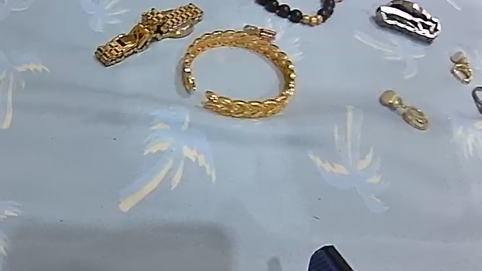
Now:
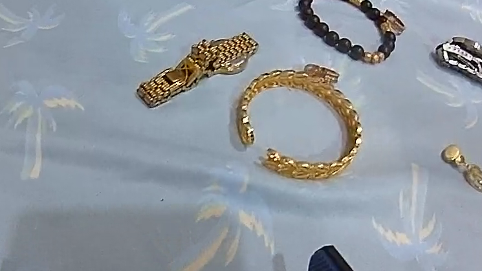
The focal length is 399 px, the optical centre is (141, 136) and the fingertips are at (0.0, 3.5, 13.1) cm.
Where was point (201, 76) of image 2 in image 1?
[151, 39]
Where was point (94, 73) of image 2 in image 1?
[59, 44]
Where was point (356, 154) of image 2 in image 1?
[290, 95]
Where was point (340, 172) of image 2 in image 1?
[275, 111]
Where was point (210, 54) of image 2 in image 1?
[158, 19]
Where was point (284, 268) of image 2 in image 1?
[224, 193]
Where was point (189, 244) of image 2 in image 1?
[138, 174]
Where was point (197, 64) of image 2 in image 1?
[146, 28]
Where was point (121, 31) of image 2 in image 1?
[84, 9]
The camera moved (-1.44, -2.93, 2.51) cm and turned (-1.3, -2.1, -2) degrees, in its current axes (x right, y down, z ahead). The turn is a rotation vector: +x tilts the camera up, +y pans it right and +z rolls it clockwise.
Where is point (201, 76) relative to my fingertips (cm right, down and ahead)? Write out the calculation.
In image 1: (151, 39)
Lens distortion: small
Without the rotation = (151, 39) rotated by (1.3, 2.1, 2) degrees = (169, 30)
Disparity in y = 30 - 76 = -46 px
Pixels from centre = 30 - 136 = -106 px
Depth = (focal length * move down - pixels from centre * move ahead) / disparity = (399 * (-2.93) - (-106) * 2.51) / (-46) = (-1169.07 - (-266.06)) / (-46) = -903.01 / (-46) = 19.6 cm
Right of the camera = (x - centre x) * depth / focal length = (201 - 141) * 19.6 / 399 = 2.9 cm
Down from the camera = (y - centre y) * depth / focal length = (76 - 136) * 19.6 / 399 = -2.9 cm
Offset = (right, down, depth) - fingertips = (2.9, -2.9, 19.6) - (0.0, 3.5, 13.1) = (2.9, -6.4, 6.5) cm
Between the fingers? no
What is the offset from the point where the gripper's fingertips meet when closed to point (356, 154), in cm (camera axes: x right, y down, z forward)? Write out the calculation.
In image 1: (290, 95)
Lens distortion: noticeable, but triangulation still works here
Without the rotation = (290, 95) rotated by (1.3, 2.1, 2) degrees = (309, 91)
Disparity in y = 91 - 154 = -63 px
Pixels from centre = 91 - 136 = -45 px
Depth = (focal length * move down - pixels from centre * move ahead) / disparity = (399 * (-2.93) - (-45) * 2.51) / (-63) = (-1169.07 - (-112.95)) / (-63) = -1056.12 / (-63) = 16.8 cm
Right of the camera: about 10.1 cm
Down from the camera: about 0.9 cm
Offset = (right, down, depth) - fingertips = (10.1, 0.9, 16.8) - (0.0, 3.5, 13.1) = (10.1, -2.6, 3.7) cm
Between the fingers? no
